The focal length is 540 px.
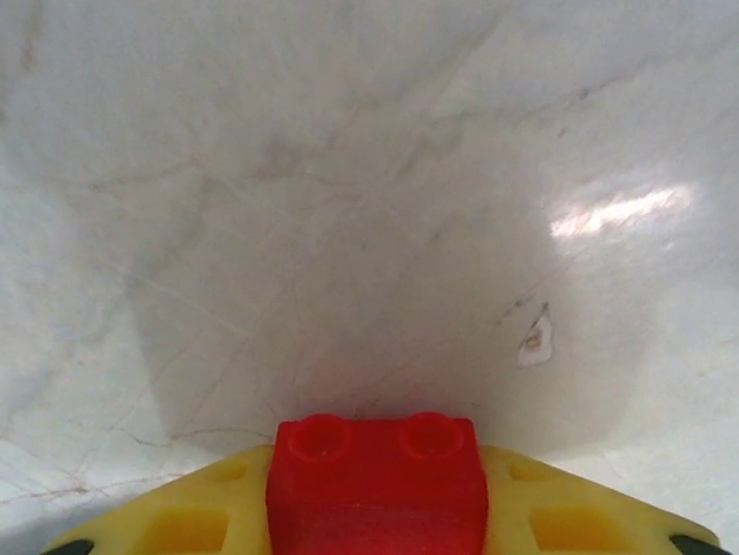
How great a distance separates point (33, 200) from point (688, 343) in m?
0.100

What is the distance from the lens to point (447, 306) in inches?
3.21

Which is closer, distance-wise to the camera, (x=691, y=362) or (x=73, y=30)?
(x=73, y=30)

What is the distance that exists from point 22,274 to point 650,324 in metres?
0.096

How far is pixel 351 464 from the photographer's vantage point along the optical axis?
7.7cm

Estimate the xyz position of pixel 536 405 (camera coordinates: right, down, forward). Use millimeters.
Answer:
(28, 22, 91)

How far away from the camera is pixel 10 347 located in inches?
3.43

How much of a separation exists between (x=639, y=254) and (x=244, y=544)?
0.065 m

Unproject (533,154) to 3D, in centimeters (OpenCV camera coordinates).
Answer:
(2.1, -1.6, 7.0)

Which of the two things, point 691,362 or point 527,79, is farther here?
point 691,362

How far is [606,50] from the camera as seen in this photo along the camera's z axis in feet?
0.210

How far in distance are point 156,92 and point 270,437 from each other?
0.059 metres

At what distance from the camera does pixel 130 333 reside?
0.085m

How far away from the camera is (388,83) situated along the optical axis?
0.066m

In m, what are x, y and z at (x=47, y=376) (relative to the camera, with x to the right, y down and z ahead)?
(-0.054, 0.017, 0.090)

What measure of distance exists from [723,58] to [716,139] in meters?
0.010

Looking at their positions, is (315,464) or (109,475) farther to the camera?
(109,475)

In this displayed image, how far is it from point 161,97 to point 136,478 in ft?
0.235

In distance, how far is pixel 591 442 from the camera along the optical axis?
9.5 cm

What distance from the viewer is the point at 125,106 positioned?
0.224 ft

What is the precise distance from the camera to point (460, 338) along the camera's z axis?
0.084m
